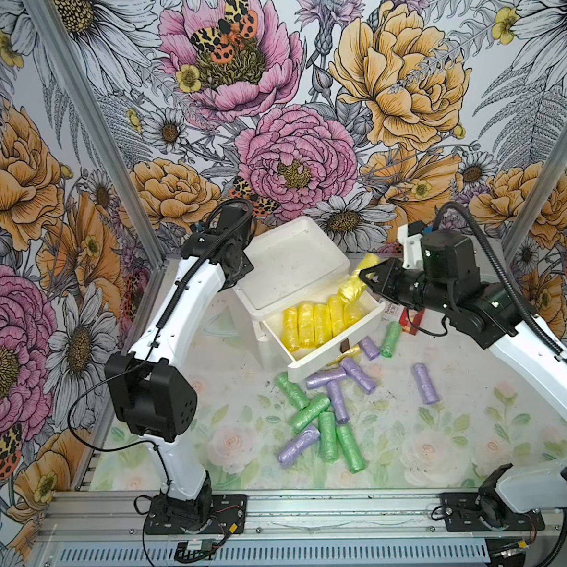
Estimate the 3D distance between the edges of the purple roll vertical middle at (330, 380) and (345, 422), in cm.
10.9
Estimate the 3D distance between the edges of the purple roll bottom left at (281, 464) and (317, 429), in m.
0.11
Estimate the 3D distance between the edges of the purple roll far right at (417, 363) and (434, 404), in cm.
10.8
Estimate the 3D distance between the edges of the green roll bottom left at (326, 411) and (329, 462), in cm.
11.1
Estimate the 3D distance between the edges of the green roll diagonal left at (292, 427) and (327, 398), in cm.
10.6
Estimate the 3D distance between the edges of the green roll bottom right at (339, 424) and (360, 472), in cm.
10.9
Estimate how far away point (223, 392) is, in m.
0.93
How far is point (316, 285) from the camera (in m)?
0.84
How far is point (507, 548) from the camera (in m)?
0.72
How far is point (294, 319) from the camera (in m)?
0.85
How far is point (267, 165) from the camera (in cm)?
102.0
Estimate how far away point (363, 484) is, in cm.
79.8
